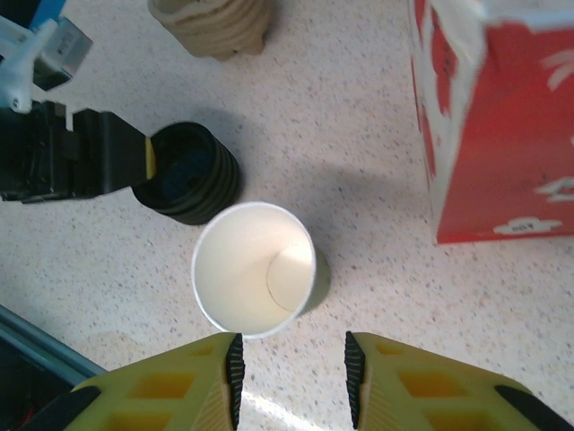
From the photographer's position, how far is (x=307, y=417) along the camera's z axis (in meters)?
0.30

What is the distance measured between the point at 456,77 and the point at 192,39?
32.0 centimetres

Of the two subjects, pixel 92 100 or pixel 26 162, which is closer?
pixel 26 162

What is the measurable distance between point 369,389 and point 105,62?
1.835 ft

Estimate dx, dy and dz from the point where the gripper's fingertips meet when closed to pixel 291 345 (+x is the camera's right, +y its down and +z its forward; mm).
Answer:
(2, 79, 224)

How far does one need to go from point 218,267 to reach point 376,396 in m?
0.20

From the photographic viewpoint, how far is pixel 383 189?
1.052 feet

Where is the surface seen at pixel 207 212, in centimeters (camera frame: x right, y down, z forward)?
(-7.5, -0.6, 32.9)

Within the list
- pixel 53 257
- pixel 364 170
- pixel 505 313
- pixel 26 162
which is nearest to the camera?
pixel 26 162

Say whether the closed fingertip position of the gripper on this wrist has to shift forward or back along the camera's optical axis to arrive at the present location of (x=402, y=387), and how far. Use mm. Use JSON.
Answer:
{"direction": "back", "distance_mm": 30}

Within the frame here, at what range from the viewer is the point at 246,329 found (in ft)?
0.74

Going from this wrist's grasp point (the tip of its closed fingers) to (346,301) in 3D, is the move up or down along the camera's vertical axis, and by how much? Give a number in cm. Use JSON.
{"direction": "down", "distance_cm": 3.8}

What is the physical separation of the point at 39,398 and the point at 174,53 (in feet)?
1.43

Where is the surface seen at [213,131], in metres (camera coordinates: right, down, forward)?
(-0.085, -0.099, 0.399)

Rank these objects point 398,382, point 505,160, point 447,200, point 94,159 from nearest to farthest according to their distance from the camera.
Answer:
1. point 398,382
2. point 505,160
3. point 447,200
4. point 94,159

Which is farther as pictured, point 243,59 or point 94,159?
point 243,59

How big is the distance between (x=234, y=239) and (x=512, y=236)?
0.684ft

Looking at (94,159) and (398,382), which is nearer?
(398,382)

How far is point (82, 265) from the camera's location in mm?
420

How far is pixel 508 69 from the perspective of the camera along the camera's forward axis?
0.262 feet

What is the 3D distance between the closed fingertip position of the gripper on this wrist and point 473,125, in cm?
8.3

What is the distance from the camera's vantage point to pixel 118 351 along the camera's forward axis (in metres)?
0.38

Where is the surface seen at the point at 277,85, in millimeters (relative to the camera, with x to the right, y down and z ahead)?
(-12, -146, 384)

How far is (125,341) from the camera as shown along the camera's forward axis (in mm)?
376

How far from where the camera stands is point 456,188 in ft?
0.51

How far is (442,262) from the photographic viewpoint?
0.956ft

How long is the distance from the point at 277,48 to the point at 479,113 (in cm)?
34.6
